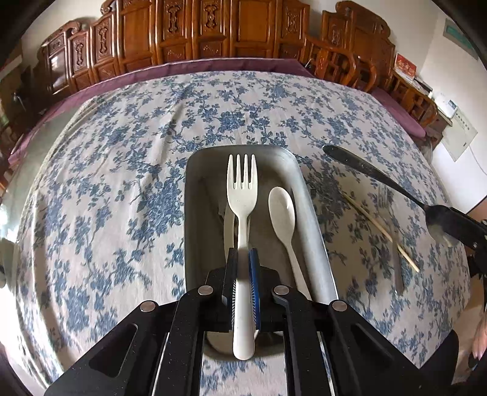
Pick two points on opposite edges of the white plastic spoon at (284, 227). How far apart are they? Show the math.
True size ≈ 11.2 cm
Endpoints: (277, 186), (296, 285)
Apparent size = √((296 - 277)² + (285 - 186)²) = 101 px
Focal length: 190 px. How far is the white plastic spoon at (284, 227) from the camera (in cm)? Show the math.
Depth = focal length × true size / apparent size = 190 × 11.2 / 101 = 21.1 cm
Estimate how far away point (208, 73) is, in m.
0.435
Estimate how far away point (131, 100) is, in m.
0.360
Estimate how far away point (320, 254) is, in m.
0.158
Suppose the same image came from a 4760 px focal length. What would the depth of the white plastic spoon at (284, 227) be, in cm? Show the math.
Depth = focal length × true size / apparent size = 4760 × 11.2 / 101 = 527.8 cm
